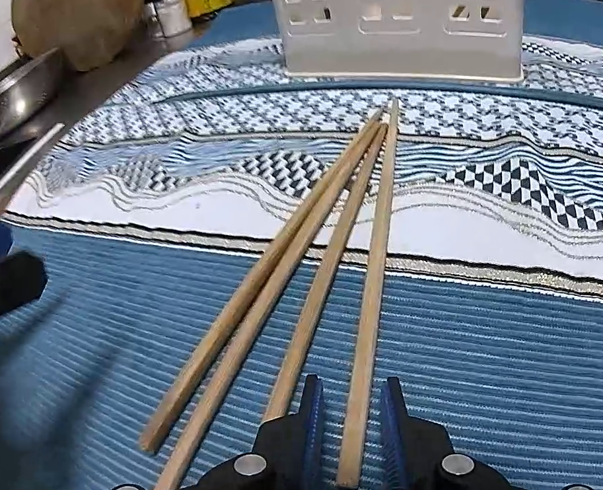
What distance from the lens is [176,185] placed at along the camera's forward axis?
256 millimetres

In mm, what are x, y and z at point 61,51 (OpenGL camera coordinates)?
(-546, 445, -725)

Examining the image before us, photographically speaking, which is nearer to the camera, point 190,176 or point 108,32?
point 190,176

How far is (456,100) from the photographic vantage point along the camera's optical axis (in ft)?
0.832

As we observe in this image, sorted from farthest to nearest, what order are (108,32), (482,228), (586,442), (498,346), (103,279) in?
(108,32)
(103,279)
(482,228)
(498,346)
(586,442)

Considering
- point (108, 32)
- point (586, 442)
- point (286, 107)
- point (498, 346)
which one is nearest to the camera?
point (586, 442)

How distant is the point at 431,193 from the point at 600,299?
9.6 cm

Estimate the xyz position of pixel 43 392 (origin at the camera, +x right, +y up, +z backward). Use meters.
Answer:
(-0.133, -0.069, -0.166)

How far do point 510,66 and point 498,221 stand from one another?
0.153m

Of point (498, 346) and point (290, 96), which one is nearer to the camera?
point (498, 346)

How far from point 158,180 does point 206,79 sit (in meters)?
0.161

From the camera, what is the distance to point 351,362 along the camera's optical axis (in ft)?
0.466

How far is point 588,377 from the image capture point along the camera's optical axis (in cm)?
11.2

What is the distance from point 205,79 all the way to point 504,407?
0.376 meters

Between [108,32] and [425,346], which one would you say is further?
[108,32]

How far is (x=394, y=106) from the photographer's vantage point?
0.262 m

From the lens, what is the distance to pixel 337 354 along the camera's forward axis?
0.478 feet

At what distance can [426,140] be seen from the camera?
0.227 m

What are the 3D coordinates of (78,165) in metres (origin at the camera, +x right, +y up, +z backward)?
(-0.205, 0.077, -0.329)

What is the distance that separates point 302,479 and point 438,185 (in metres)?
0.162

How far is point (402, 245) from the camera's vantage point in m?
0.174

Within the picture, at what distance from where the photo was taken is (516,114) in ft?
0.740

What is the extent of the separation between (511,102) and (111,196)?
286 mm
